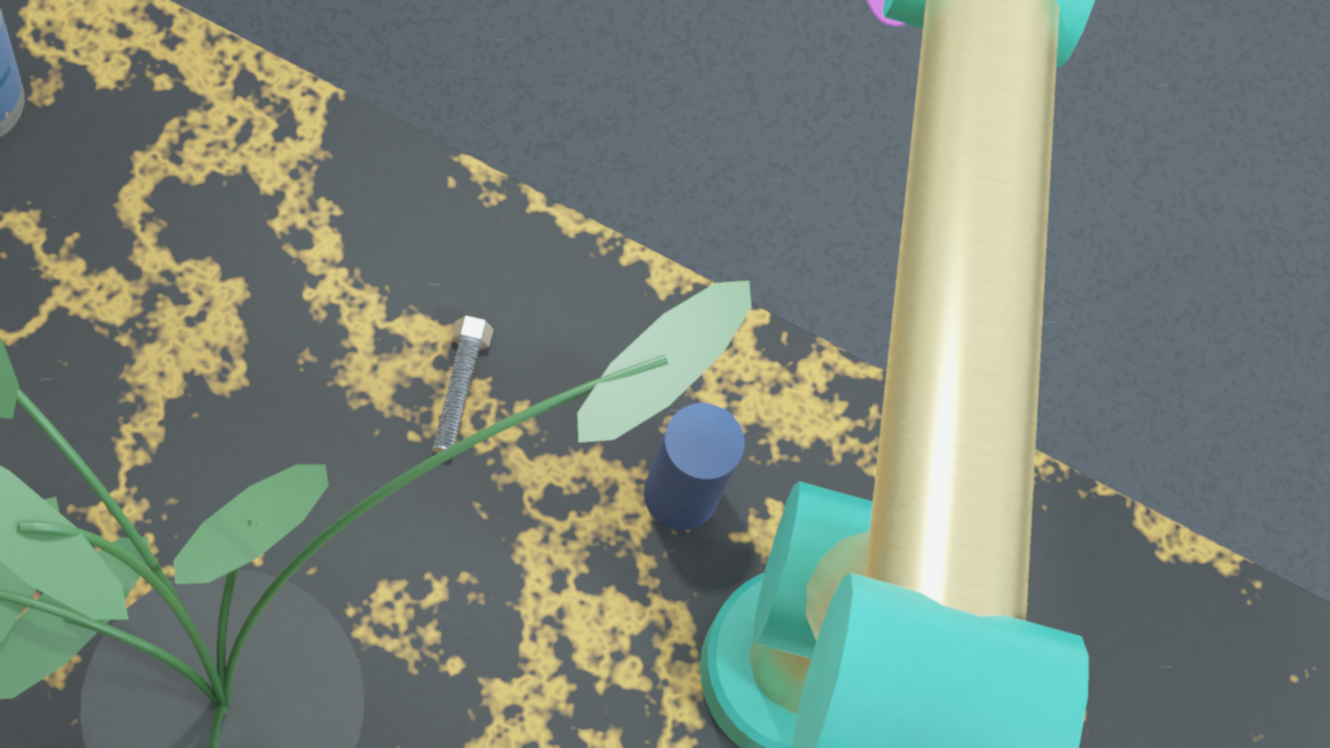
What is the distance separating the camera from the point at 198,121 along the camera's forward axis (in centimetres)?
126.0

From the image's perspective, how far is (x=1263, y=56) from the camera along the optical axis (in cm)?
235.0

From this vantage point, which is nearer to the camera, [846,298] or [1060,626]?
[1060,626]

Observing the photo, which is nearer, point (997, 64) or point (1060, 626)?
point (997, 64)

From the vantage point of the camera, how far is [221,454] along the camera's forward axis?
1.191 m

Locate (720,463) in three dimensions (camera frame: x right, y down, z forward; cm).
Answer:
(2.9, 4.6, 113.1)

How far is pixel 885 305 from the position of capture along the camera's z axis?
2.185 m

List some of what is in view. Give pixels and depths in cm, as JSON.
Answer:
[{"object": "cylinder", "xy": [693, 466], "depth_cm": 112.9}]

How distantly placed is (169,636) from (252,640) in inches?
1.51

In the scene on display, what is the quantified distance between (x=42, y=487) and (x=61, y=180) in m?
0.181

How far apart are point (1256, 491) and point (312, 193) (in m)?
1.222

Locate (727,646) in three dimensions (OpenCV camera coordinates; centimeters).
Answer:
(3.3, 14.3, 115.3)

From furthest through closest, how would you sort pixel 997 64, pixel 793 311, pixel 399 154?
pixel 793 311 → pixel 399 154 → pixel 997 64

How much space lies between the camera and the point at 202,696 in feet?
3.366

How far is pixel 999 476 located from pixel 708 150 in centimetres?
143.8

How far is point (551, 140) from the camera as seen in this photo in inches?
86.67

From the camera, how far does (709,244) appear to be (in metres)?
2.183

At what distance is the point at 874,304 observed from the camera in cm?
218.4
